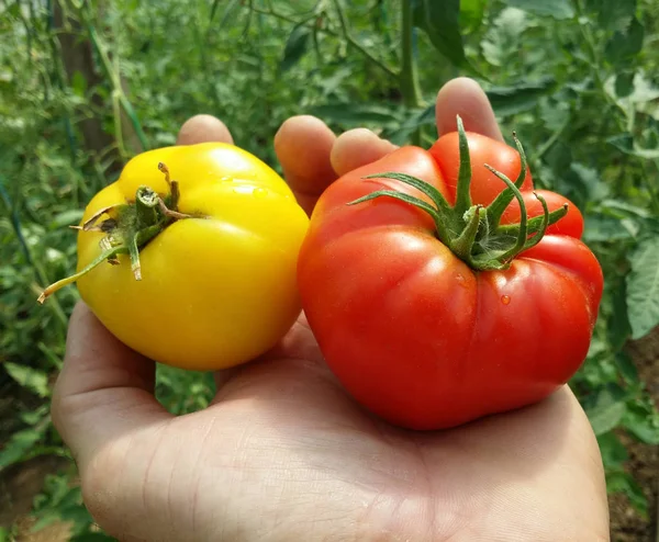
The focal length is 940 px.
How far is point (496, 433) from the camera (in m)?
0.28
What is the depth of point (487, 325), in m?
0.26
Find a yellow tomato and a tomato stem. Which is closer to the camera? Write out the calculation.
Yellow tomato: at (200, 259), depth ≈ 28.2 cm
Tomato stem: at (476, 219), depth ≈ 25.3 cm
Compare the depths: 25.3 < 28.2
Answer: tomato stem
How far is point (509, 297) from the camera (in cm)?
26.1
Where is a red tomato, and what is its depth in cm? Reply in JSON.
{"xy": [440, 300], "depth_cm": 25.8}
